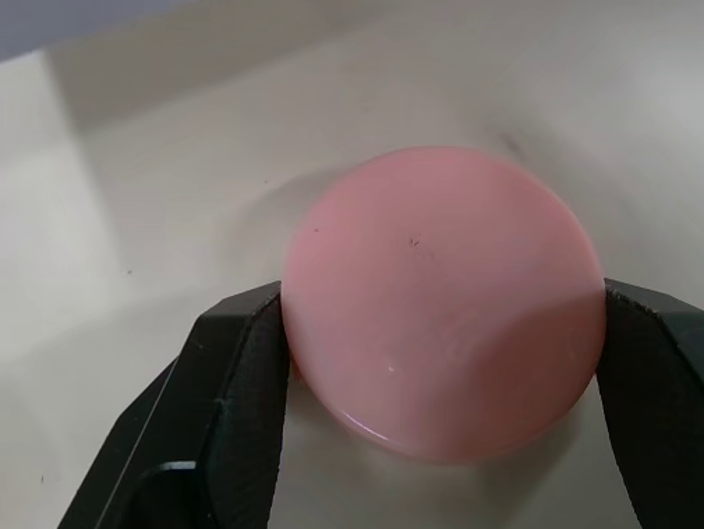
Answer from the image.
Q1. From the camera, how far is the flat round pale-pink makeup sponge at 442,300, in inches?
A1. 3.4 inches.

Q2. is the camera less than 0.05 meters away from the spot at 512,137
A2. No.

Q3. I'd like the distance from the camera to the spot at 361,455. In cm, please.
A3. 9.3 centimeters.

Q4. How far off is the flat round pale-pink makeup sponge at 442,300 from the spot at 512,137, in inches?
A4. 2.1 inches.

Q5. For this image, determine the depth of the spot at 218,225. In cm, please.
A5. 11.5 centimeters.

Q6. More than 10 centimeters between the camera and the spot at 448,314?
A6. No.

